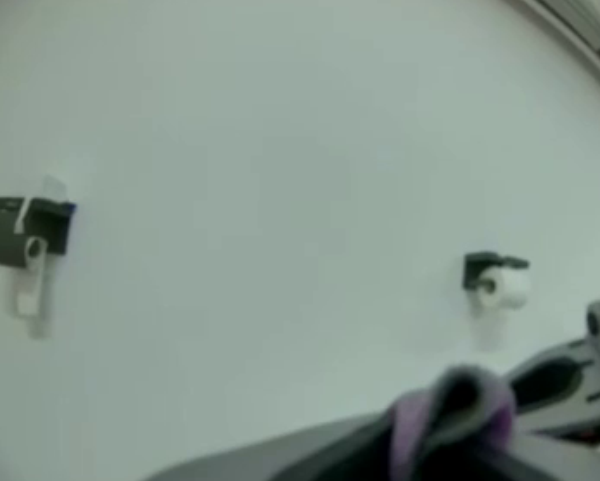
- Compute the depth difference, the surface at (296, 75) minus the surface at (280, 423). Reply in plain English.
- Relative to the surface at (280, 423), the surface at (296, 75) is further back by 11.9 centimetres.
- Report the depth value at the surface at (201, 293). Reply in plain English.
- In this image, the depth of the surface at (201, 293) is roughly 53.3 centimetres.
- depth from camera for the surface at (322, 270)
Reply in plain English.
- The distance between the lens and the surface at (322, 270) is 55.1 centimetres.
- What's the spatial distance between the surface at (343, 270) and the surface at (296, 75)? Reply in plain English.
- The distance separating the surface at (343, 270) and the surface at (296, 75) is roughly 47.9 centimetres.
